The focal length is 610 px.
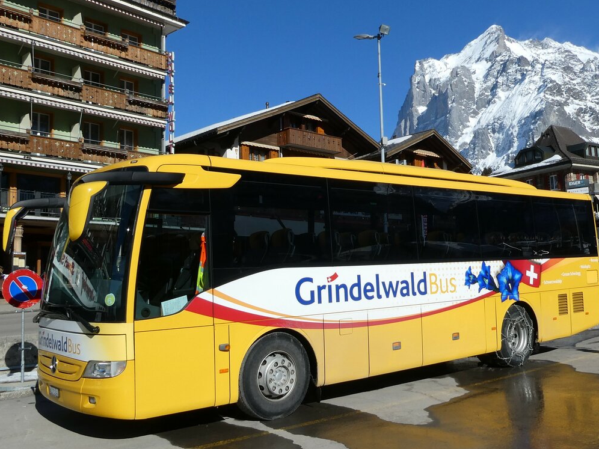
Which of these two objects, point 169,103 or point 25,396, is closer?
point 25,396

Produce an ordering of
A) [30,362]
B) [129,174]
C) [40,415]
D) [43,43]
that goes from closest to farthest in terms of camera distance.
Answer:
[129,174]
[40,415]
[30,362]
[43,43]

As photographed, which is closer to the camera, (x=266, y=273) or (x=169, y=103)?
(x=266, y=273)

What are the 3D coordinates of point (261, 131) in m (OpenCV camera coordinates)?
(-2.44, -5.92, 39.24)

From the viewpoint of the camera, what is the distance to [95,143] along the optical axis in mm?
34356

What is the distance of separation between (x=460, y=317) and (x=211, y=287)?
4.45m

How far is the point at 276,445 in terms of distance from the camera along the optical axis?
607cm

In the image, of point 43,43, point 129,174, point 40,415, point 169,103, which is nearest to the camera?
point 129,174

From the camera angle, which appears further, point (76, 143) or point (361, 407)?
point (76, 143)

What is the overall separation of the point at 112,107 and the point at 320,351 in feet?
98.2

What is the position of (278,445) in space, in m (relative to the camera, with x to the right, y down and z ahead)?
(-0.21, 2.21, 6.07)

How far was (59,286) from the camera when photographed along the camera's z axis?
6767 mm

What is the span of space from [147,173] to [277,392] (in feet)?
9.70

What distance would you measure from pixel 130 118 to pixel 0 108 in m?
6.62

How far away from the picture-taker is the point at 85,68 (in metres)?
34.7

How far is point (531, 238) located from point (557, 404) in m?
4.11

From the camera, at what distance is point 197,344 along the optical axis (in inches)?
258

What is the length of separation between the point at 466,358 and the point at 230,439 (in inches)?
254

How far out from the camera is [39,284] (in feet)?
30.1

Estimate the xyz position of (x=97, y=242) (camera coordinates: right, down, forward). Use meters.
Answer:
(-2.10, 0.19, 6.37)

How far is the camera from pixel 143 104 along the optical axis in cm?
3600

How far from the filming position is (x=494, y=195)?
34.0 feet

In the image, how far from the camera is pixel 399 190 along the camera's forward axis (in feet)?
29.3
